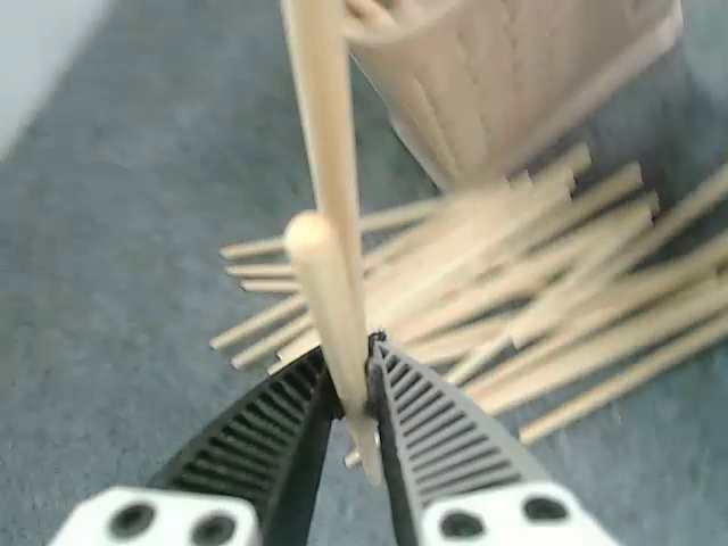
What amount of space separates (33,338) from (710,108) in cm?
43.3

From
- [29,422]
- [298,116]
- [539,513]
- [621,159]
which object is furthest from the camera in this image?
[29,422]

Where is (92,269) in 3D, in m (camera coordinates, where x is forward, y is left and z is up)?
(0.355, 0.186, 0.002)

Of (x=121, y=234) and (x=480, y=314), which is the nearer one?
(x=480, y=314)

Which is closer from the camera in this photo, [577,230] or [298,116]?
[577,230]

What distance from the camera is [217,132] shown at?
33.7 cm

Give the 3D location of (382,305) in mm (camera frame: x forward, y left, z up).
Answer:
(276, -10, -18)

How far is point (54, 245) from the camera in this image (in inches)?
14.59

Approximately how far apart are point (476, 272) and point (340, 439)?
0.382 ft

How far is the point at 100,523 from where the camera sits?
7.1 cm

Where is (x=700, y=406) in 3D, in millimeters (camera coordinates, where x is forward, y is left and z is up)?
(230, -150, -60)

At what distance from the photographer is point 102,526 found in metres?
0.070

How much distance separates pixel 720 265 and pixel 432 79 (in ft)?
0.557

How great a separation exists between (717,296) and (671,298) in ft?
0.059

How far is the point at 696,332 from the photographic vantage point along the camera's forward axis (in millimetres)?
233

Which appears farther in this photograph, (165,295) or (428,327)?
(165,295)

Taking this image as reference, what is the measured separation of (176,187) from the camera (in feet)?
1.121

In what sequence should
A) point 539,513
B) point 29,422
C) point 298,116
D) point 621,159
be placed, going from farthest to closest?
1. point 29,422
2. point 298,116
3. point 621,159
4. point 539,513

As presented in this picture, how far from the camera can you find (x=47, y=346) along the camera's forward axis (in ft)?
1.173

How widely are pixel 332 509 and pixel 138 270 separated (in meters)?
0.196

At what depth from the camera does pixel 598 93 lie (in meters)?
0.256

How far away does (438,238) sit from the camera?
0.898 ft

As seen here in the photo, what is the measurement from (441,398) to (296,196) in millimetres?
226
